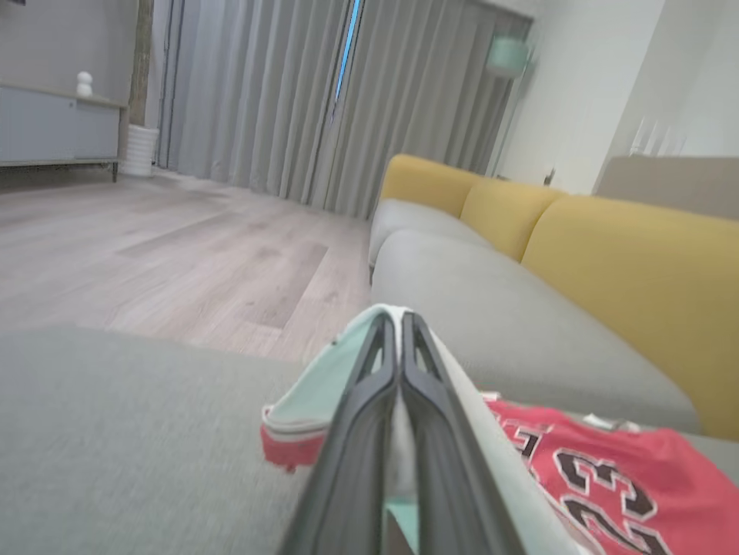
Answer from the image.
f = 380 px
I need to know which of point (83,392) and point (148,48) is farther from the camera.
point (148,48)
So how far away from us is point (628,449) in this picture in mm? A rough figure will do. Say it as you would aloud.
three hundred six millimetres
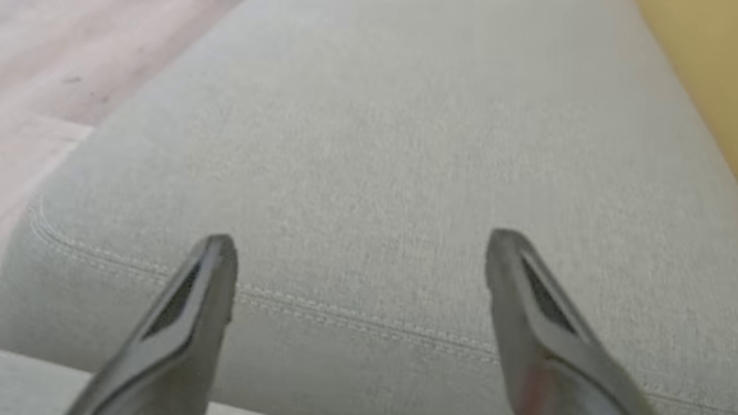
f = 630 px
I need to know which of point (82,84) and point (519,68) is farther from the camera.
point (82,84)
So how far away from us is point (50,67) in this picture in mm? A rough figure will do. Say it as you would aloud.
one thousand two hundred forty-five millimetres
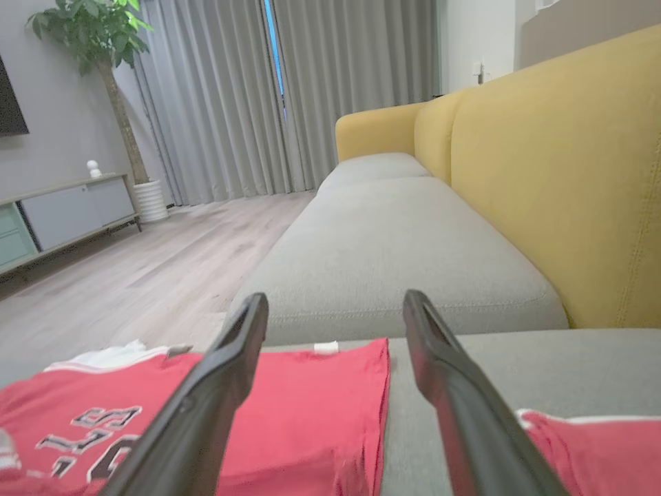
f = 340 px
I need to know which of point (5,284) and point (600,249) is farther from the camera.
point (5,284)
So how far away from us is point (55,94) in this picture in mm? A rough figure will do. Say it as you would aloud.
two thousand five hundred eighty-four millimetres
